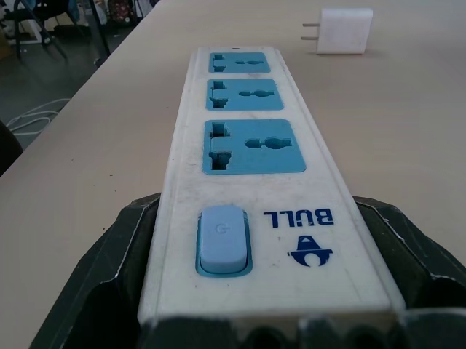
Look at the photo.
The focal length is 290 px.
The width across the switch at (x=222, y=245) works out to 1 cm.
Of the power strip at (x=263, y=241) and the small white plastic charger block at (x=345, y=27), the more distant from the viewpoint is the small white plastic charger block.
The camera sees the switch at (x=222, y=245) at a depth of 6 cm.
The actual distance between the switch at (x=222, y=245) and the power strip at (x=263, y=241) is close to 1 cm.
